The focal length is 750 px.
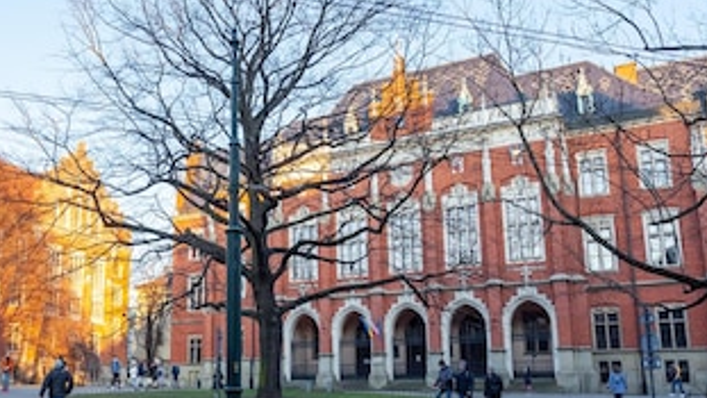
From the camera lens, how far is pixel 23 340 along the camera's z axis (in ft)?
166

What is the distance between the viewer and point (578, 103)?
50.8 m

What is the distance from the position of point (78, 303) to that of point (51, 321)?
12.6 metres

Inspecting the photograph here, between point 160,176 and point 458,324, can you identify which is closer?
point 160,176

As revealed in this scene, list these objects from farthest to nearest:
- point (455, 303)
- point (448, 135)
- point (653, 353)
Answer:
1. point (455, 303)
2. point (448, 135)
3. point (653, 353)

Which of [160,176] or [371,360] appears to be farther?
[371,360]

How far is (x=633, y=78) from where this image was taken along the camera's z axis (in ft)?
196

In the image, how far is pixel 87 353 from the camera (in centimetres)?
5839

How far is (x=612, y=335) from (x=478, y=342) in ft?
26.6

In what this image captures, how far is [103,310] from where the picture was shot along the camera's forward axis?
72.8 meters

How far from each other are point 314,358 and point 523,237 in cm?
1801

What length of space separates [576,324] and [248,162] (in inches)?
1228

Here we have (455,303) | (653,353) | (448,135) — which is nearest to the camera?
(653,353)

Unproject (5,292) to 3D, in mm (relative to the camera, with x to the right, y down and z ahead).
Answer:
(-22954, 6117, 46335)

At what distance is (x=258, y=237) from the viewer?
2266 centimetres

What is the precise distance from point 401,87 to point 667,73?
927 centimetres

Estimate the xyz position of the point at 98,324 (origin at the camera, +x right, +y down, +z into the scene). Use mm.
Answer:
(-25511, 12534, 71646)

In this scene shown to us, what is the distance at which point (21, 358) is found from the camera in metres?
53.0

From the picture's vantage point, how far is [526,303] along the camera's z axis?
50019mm

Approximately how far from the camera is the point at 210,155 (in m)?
21.2

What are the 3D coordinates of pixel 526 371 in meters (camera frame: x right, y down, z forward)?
(9.95, 10.22, 45.70)

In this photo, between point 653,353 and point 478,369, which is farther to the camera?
point 478,369

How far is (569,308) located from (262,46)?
31.0m
